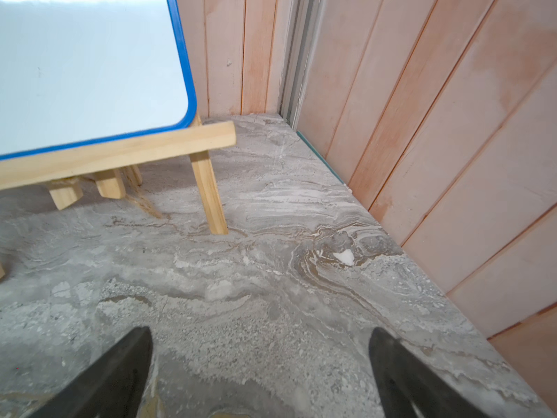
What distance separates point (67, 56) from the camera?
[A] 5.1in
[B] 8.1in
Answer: A
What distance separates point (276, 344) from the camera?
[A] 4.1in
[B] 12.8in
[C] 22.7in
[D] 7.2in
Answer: D
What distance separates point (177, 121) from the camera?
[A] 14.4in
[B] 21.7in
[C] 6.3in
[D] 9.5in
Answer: C
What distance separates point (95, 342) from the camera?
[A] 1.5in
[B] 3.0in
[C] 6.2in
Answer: C
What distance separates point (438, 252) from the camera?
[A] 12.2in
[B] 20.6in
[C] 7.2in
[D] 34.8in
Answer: A
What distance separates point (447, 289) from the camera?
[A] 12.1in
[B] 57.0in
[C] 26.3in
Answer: A
